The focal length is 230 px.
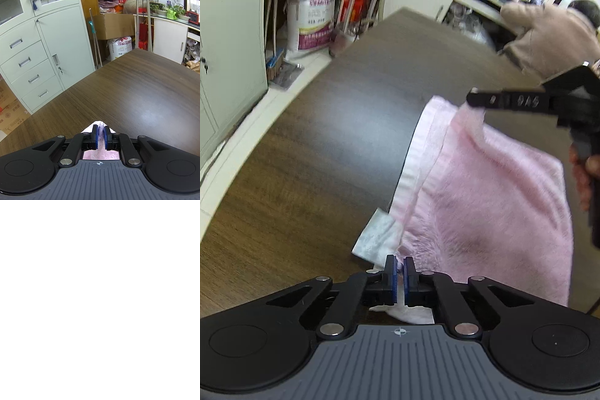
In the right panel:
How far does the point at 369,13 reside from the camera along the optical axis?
108.3 centimetres

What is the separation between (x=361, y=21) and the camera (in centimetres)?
110.4

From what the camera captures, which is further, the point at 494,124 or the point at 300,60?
the point at 300,60

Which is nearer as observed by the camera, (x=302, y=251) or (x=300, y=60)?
(x=302, y=251)

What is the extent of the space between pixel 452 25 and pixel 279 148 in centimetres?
149.0

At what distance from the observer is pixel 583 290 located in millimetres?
249

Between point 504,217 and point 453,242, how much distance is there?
73 millimetres

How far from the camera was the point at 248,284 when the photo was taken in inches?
5.30

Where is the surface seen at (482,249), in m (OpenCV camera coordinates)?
(0.079, 0.048, 0.207)

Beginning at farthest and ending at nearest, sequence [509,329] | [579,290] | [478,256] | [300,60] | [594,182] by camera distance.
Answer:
[300,60]
[579,290]
[478,256]
[594,182]
[509,329]

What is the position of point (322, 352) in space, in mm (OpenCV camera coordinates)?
(-20, 40, 48)

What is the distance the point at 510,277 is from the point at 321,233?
186 millimetres

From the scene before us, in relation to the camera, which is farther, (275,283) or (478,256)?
(478,256)

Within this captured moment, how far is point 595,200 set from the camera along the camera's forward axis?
0.137m

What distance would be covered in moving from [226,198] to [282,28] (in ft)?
5.441

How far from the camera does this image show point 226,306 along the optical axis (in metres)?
0.121

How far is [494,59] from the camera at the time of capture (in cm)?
42.3

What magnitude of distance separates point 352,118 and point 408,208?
111 mm

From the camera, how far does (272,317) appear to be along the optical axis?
59mm

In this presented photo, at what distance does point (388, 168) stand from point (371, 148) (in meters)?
0.026

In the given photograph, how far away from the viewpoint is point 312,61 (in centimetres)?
120.7

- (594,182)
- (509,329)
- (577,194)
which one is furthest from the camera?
(577,194)

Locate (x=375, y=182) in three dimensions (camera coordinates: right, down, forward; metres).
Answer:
(-0.021, -0.015, 0.202)
